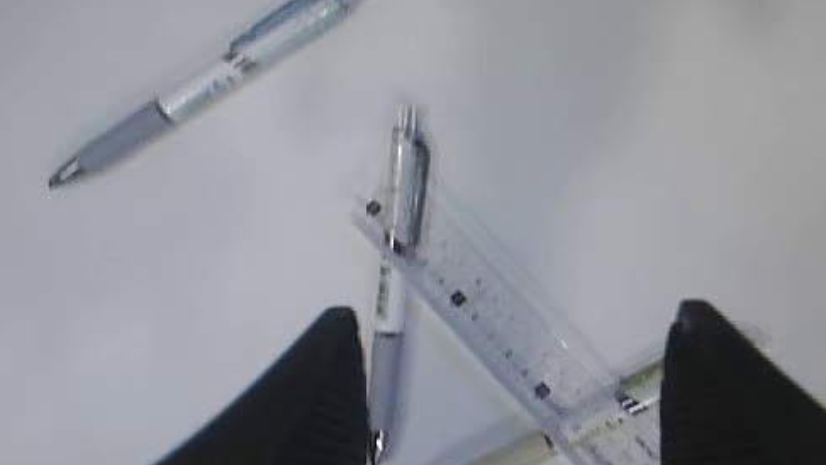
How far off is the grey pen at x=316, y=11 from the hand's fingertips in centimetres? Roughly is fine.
25 cm
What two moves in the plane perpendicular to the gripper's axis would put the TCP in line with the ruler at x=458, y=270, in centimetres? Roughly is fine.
2 cm left and 11 cm down
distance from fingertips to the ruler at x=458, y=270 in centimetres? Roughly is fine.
22 cm
